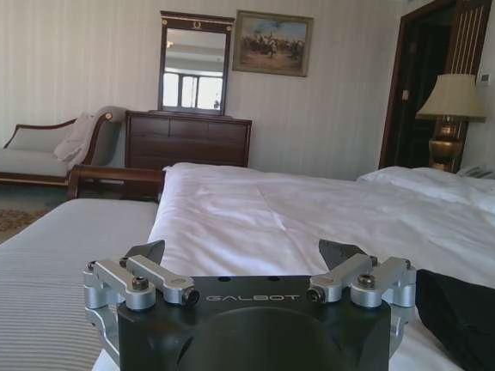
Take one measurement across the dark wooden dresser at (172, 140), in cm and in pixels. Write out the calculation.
True span: about 112.3 cm
Edge pixels: (126, 139), (248, 143)
Span in pixels = sqrt((248 - 126)^2 + (143 - 139)^2) = 122 px
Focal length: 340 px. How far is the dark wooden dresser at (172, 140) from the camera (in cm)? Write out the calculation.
Depth = focal length * true span / span in pixels = 340 * 112.3 / 122 = 313.0 cm
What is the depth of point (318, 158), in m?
3.75
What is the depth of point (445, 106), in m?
2.34
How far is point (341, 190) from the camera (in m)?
1.37
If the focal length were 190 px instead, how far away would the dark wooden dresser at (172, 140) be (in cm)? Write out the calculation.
Depth = focal length * true span / span in pixels = 190 * 112.3 / 122 = 174.9 cm
